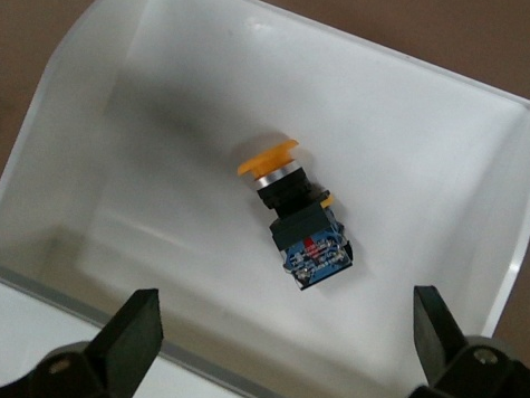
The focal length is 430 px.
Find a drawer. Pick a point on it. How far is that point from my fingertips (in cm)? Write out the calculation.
Where the fingertips would meet: pixel (286, 295), depth ≈ 16.4 cm
Drawer: pixel (513, 204), depth ≈ 22.3 cm
Ahead = object depth - fingertip depth = 22.3 - 16.4 = 5.9 cm
Right of the fingertips ≈ 11.4 cm
Down from the fingertips ≈ -2.6 cm
Total distance = √(ahead² + right² + down²) = √(5.9² + 11.4² + (-2.6)²) = 13.1 cm
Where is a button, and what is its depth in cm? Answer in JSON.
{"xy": [290, 208], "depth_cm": 23.8}
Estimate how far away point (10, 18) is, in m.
0.52
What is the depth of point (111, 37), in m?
0.26
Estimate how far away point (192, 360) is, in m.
0.20
